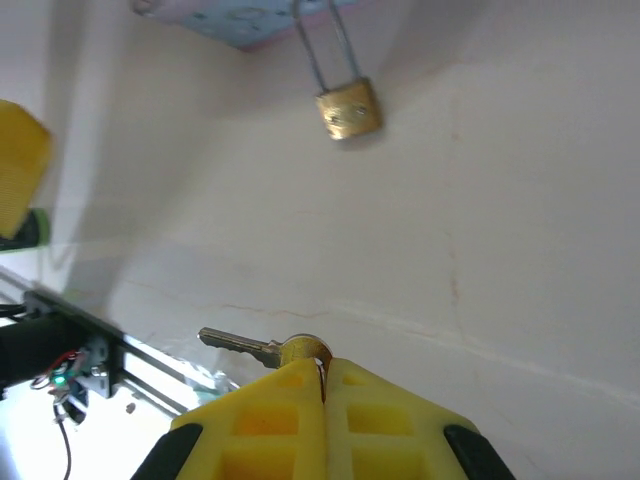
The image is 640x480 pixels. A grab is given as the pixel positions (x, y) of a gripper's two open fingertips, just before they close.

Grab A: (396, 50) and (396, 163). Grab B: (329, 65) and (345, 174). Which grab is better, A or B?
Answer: B

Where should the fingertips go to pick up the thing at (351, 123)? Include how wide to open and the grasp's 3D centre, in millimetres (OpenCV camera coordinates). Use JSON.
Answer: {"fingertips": [[318, 125], [402, 100]], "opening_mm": 52, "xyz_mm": [21, -68, 211]}

